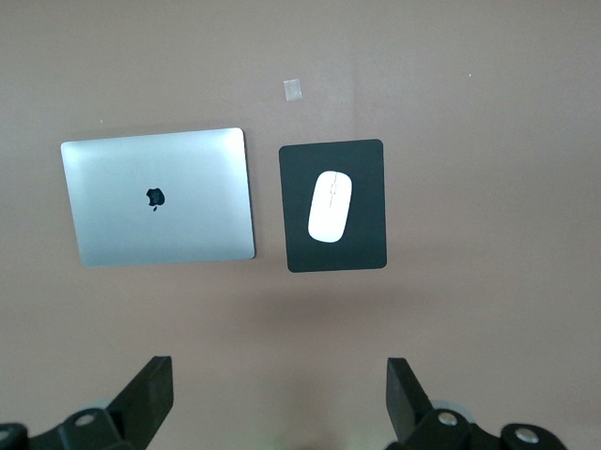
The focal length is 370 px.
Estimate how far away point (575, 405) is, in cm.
61.5
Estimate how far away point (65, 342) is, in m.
0.661
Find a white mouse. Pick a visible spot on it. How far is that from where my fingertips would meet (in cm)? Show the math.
Where the fingertips would meet: pixel (280, 366), depth: about 16.4 cm
White mouse: pixel (331, 202), depth: about 58.2 cm
Forward = object depth - fingertip depth = 58.2 - 16.4 = 41.8 cm
Right of the fingertips: about 5.4 cm
Down from the fingertips: about -10.5 cm
Total distance = sqrt(forward^2 + right^2 + down^2) = sqrt(41.8^2 + 5.4^2 + (-10.5)^2) = 43.4 cm
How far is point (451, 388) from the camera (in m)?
0.625
